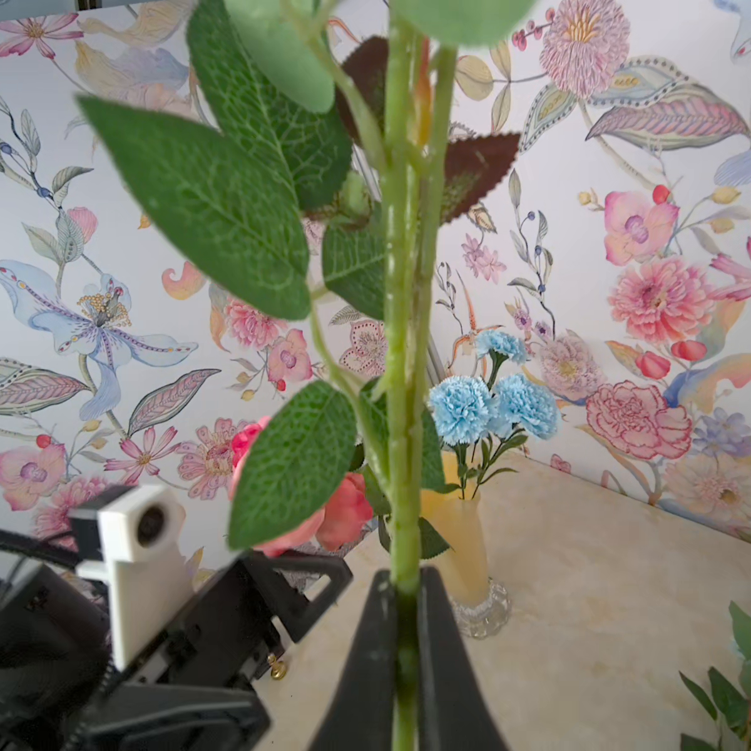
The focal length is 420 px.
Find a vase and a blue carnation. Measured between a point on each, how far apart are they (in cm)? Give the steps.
Vase: at (479, 596), depth ≈ 60.7 cm
Blue carnation: at (462, 402), depth ≈ 40.8 cm
Difference across the image ≈ 28.5 cm
Depth difference = 60.7 − 40.8 = 19.9 cm
Straight-line distance = √(difference across the image² + depth difference²) = √(28.5² + 19.9²) = 34.8 cm
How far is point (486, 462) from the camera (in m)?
0.481
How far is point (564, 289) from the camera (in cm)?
61.3
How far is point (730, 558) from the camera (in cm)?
55.6
